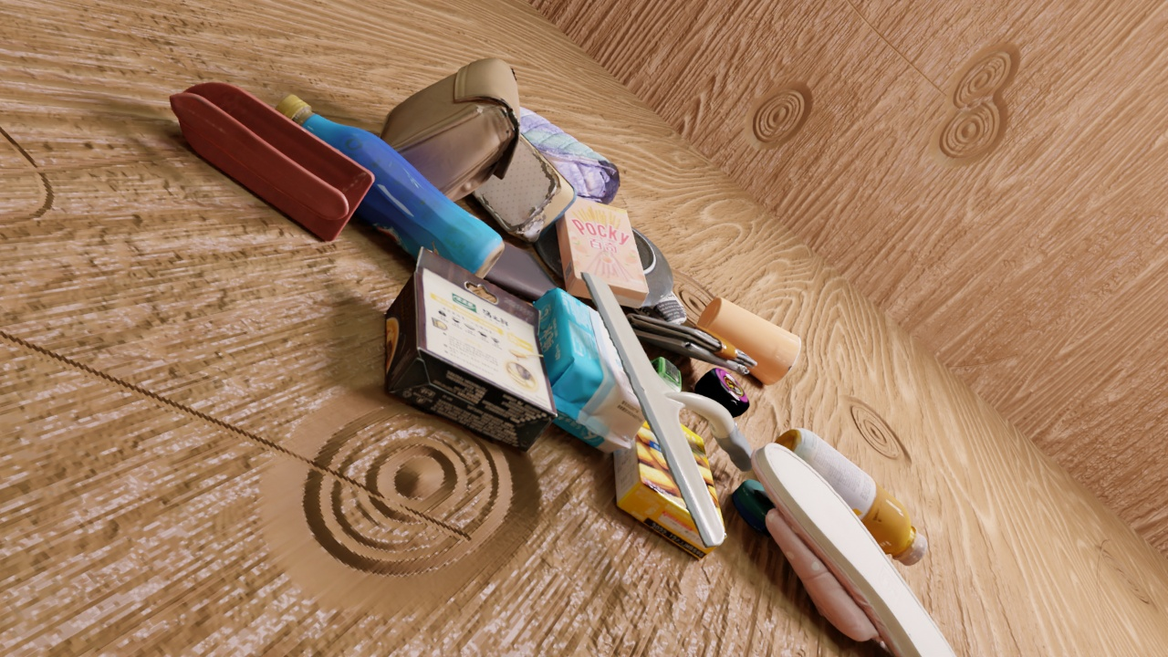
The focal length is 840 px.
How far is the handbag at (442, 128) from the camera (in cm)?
82.5
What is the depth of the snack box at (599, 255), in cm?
92.5
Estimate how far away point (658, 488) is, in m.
0.669
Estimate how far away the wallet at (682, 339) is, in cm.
93.6
